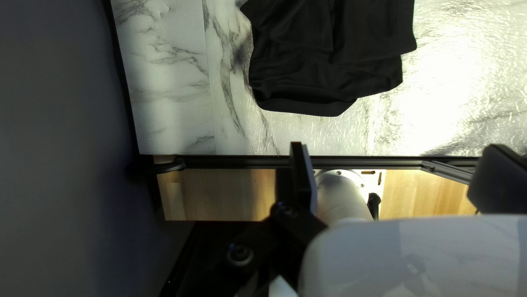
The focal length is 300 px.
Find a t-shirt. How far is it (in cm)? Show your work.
Location: (329, 66)
Endpoints: (251, 58), (400, 58)
Span in the image = 400 - 251 = 149 px
Actual span ≈ 24.9 cm
Depth = focal length × actual span / span in the image = 300 × 24.9 / 149 = 50.1 cm
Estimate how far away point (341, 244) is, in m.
0.071
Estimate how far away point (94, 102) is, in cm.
49.5
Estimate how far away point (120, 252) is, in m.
0.577
